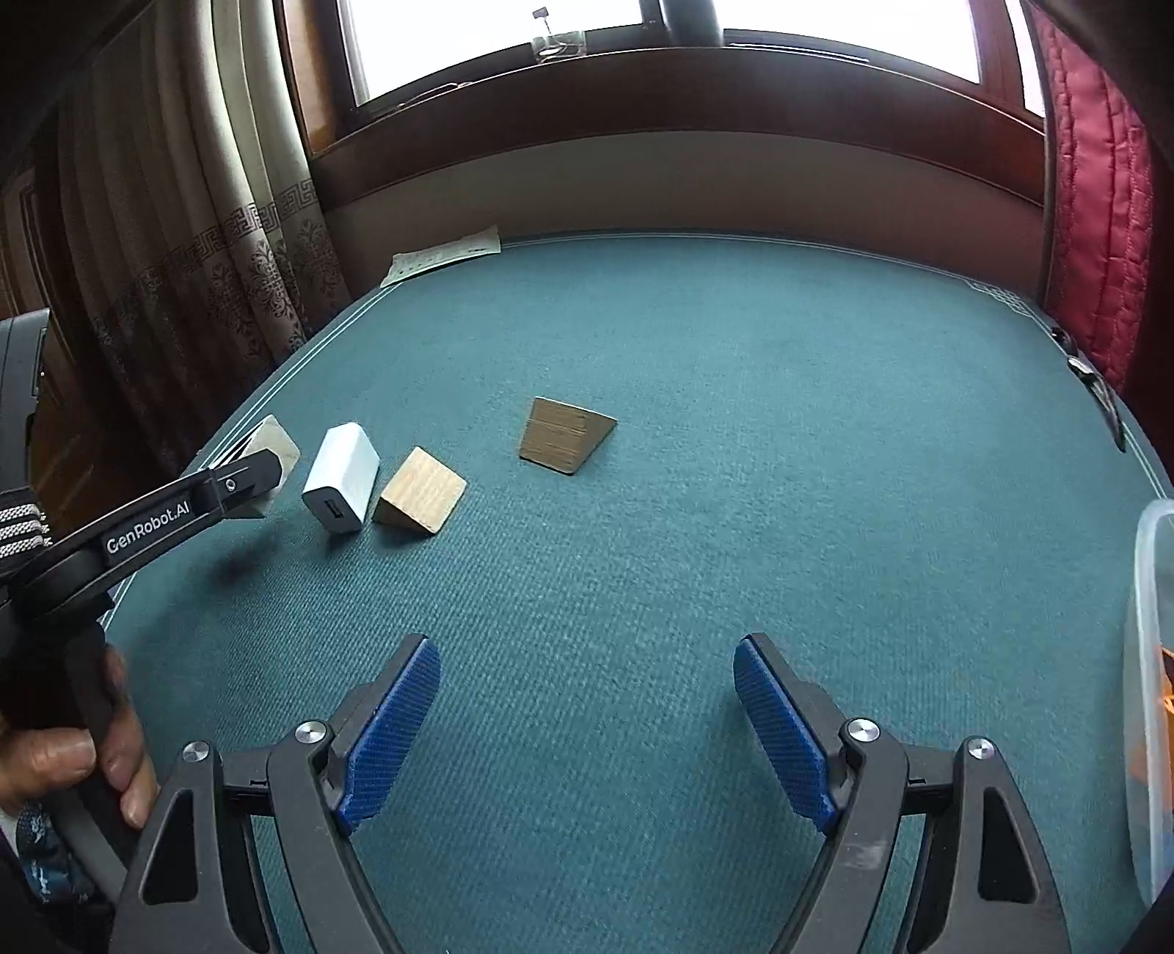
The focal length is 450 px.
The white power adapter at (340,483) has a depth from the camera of 17 centimeters.
